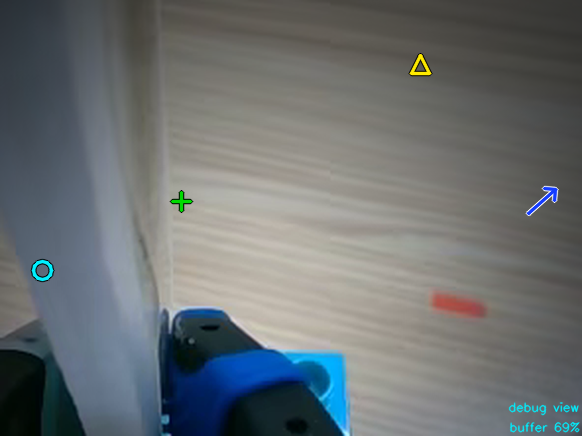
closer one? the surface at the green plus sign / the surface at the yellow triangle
surface at the green plus sign
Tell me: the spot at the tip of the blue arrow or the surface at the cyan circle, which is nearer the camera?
surface at the cyan circle
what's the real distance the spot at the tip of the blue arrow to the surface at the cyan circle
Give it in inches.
8.6
